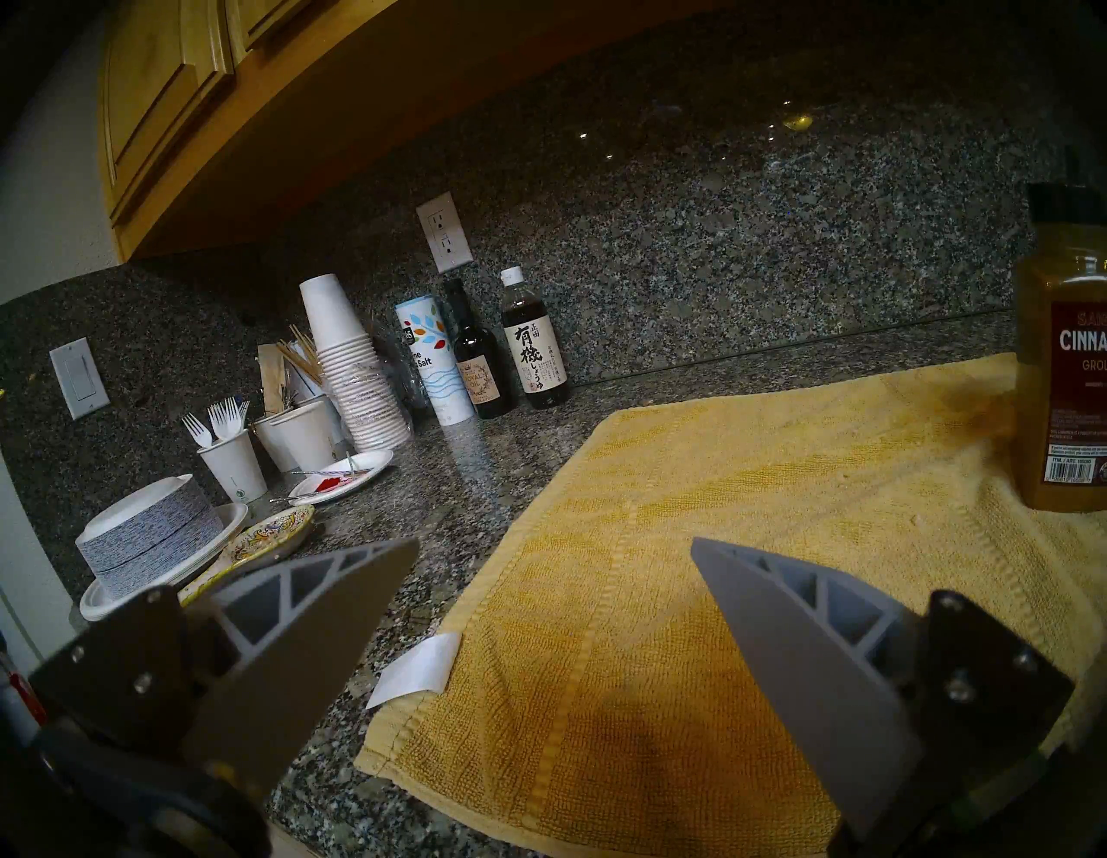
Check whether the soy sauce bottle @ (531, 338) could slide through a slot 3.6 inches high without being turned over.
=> No.
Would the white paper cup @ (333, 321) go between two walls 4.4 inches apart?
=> Yes.
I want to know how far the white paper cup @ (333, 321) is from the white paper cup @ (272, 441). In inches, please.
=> 9.5 inches.
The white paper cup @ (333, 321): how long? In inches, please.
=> 4.2 inches.
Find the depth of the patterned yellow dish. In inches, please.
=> 16.5 inches.
